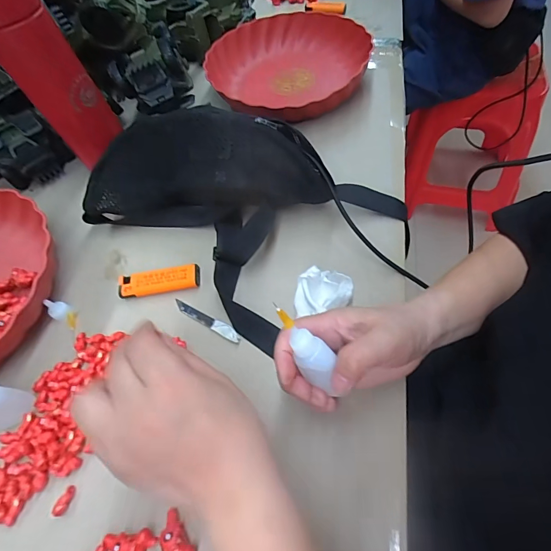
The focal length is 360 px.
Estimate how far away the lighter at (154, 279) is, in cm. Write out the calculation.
Edges: (118, 288), (199, 275)
Physical span ≈ 8.4 cm
Span in the image = sqrt((199 - 118)^2 + (288 - 275)^2) = 82 px
Depth = focal length * physical span / span in the image = 360 * 8.4 / 82 = 36.9 cm
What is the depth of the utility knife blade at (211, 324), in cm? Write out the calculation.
Edges: (175, 301), (240, 340)
Physical span ≈ 7.4 cm
Span in the image = sqrt((240 - 175)^2 + (340 - 301)^2) = 76 px
Depth = focal length * physical span / span in the image = 360 * 7.4 / 76 = 35.1 cm
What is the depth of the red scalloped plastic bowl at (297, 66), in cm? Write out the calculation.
Edges: (202, 66), (367, 66)
Physical span ≈ 24.9 cm
Span in the image = 367 - 202 = 165 px
Depth = focal length * physical span / span in the image = 360 * 24.9 / 165 = 54.3 cm
